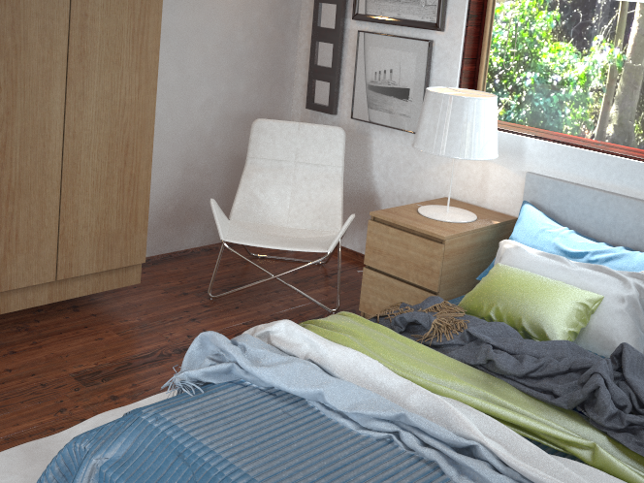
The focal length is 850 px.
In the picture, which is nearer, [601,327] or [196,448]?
[196,448]

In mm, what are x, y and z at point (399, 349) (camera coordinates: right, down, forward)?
(253, 346, 2864)

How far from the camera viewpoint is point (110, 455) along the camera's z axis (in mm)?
2400

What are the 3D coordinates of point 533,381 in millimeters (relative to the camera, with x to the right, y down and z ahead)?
(652, 422, 2703)

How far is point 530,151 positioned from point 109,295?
2.11 metres

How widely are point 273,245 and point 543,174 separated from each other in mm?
1314

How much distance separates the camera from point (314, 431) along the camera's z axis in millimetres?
2479

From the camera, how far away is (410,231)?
3831mm

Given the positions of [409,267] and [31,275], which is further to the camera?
[409,267]

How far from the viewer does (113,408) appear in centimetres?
310

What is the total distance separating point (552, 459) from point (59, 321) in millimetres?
2243

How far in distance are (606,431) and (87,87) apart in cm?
228

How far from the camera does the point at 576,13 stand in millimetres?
3881

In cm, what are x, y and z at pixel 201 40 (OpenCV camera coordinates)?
(-65, -108, 446)

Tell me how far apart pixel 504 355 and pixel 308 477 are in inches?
32.3

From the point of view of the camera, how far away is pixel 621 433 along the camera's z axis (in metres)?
2.42

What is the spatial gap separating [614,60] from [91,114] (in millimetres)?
2337

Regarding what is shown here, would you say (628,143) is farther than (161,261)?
No

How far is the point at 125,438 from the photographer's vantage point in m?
2.43

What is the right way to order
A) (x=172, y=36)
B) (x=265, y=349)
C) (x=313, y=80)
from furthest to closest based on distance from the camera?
(x=313, y=80), (x=172, y=36), (x=265, y=349)

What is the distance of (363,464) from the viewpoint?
2346mm

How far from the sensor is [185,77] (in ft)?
14.6

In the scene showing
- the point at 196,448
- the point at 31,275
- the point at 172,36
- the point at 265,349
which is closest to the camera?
the point at 196,448
